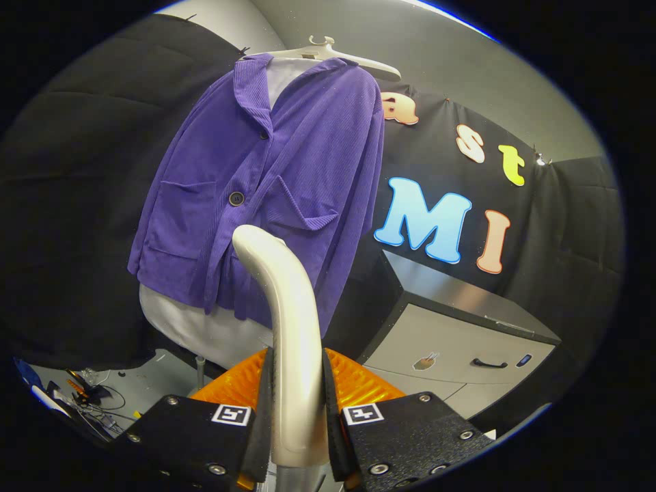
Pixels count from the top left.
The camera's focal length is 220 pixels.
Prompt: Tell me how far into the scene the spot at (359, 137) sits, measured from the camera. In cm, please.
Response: 30.0 cm

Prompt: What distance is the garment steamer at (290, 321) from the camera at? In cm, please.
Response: 12.1 cm

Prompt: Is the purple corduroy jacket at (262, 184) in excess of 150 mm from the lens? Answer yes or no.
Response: yes

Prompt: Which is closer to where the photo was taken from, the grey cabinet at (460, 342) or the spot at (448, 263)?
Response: the grey cabinet at (460, 342)

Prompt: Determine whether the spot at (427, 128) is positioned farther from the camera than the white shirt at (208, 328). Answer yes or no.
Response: yes

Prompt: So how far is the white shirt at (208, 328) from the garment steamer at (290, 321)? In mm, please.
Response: 294 mm

